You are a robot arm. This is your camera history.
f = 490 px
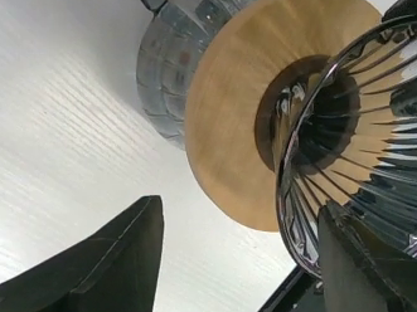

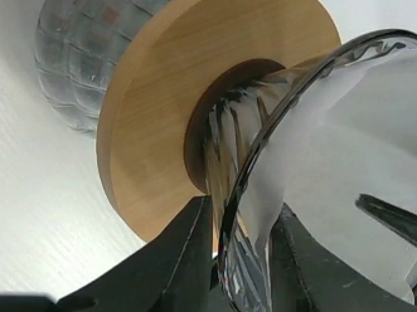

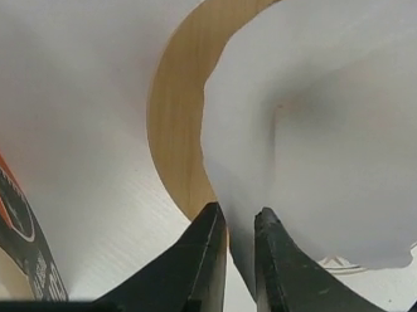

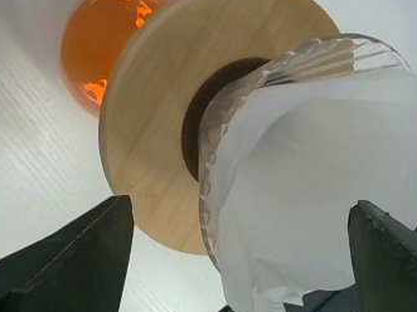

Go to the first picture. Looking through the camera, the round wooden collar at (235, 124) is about 8 inches away.
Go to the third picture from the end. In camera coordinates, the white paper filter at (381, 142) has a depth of 6 inches.
